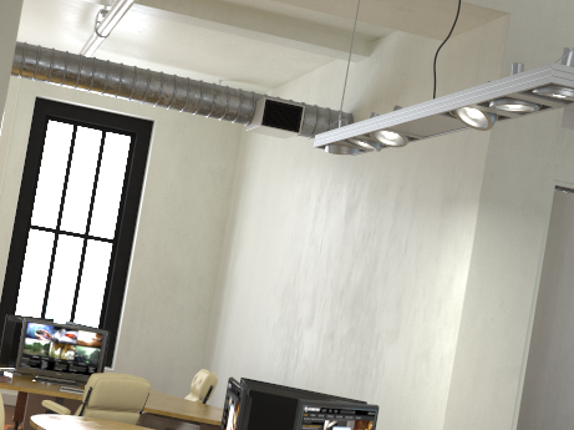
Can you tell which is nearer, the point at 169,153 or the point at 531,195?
the point at 531,195

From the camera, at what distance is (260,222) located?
43.3ft

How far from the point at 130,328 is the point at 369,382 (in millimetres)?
5610

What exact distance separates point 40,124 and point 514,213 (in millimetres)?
7732

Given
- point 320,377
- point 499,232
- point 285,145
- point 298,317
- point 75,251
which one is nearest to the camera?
point 499,232

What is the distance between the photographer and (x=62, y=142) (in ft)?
71.6

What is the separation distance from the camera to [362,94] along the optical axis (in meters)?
10.8

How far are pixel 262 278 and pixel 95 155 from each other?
10349mm

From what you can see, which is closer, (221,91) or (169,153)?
(221,91)

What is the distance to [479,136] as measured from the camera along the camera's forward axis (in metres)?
8.33

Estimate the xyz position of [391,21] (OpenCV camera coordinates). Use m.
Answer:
(0.81, -1.51, 8.92)

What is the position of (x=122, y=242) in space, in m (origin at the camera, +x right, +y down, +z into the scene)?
(-2.18, 0.36, 14.43)

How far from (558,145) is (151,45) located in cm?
551

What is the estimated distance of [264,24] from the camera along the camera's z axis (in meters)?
10.5

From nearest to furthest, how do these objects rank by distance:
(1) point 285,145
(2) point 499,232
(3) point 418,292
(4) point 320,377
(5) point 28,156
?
(2) point 499,232
(3) point 418,292
(4) point 320,377
(1) point 285,145
(5) point 28,156

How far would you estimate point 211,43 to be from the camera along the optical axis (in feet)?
38.8

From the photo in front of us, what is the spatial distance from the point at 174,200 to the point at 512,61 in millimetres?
7012

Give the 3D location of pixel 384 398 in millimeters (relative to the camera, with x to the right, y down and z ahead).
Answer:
(776, 1487, 9001)

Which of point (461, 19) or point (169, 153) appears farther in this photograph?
point (169, 153)

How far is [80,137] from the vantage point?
22.0m

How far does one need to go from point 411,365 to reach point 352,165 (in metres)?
2.62

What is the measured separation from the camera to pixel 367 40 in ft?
35.4

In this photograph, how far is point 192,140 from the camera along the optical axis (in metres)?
14.6
